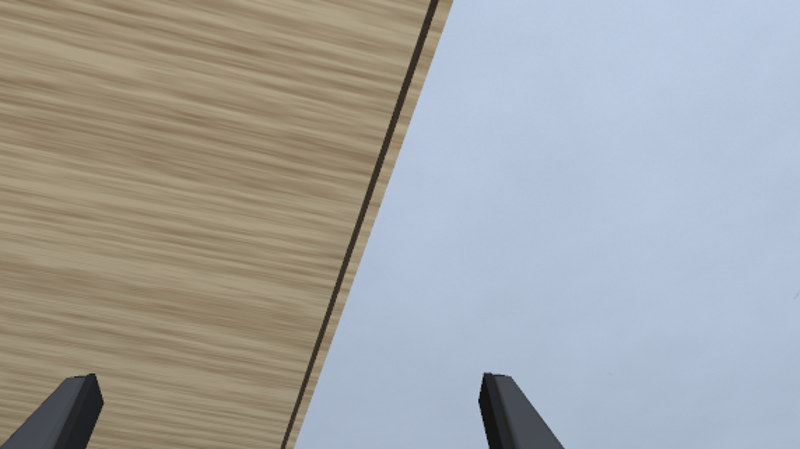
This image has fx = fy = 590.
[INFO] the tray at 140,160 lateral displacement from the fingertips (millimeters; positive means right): -56
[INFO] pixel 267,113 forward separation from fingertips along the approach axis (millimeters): 81
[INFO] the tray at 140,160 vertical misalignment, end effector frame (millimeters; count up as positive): 10
